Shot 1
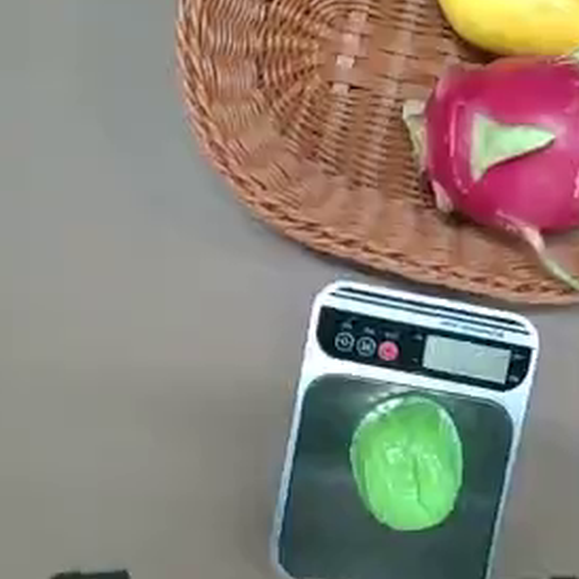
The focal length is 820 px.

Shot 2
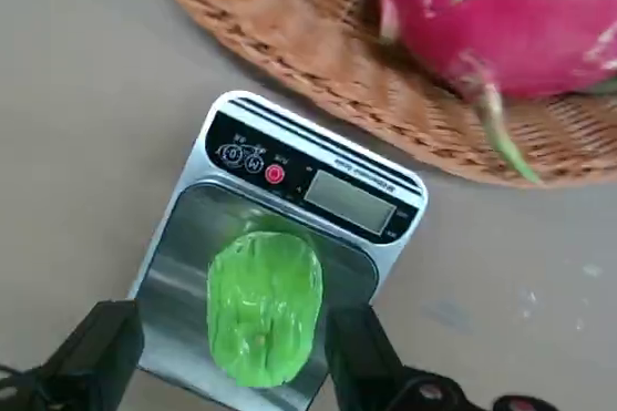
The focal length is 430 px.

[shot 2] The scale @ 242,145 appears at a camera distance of 265 mm.
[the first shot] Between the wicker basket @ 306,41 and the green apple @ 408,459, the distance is 271 mm.
